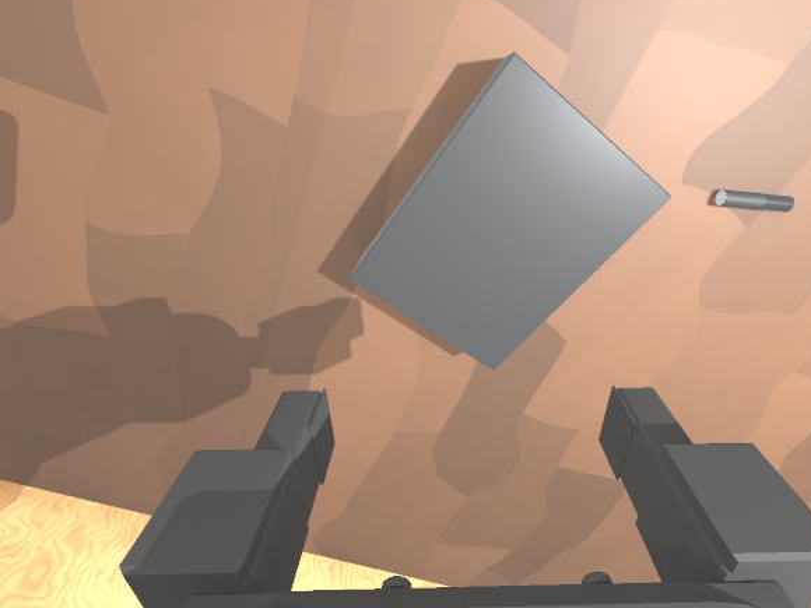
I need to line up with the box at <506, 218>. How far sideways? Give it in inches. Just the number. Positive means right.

1

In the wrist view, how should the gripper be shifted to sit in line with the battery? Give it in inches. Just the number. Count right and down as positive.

(7, -1)

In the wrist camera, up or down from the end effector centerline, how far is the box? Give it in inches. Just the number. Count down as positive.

-1

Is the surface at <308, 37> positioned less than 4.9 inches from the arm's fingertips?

no

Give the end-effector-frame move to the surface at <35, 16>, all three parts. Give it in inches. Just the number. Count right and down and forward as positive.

(-9, -5, 7)

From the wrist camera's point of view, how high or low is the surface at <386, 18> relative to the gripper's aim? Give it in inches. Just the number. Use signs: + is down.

-5

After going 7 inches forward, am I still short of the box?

no

